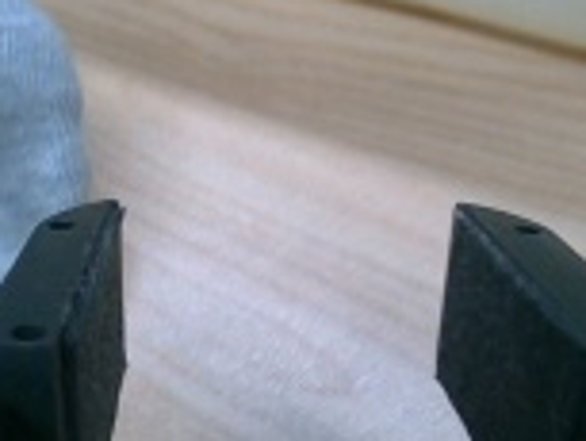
The point at x=545, y=101 is farther from the camera than the point at x=511, y=312 by 3 inches.
The depth at the point at x=293, y=109 is 7 inches.
The distance from the camera to the point at x=139, y=258 comes out to 6 inches.
Along the camera's viewing axis, the point at x=197, y=308 is 6 inches out.
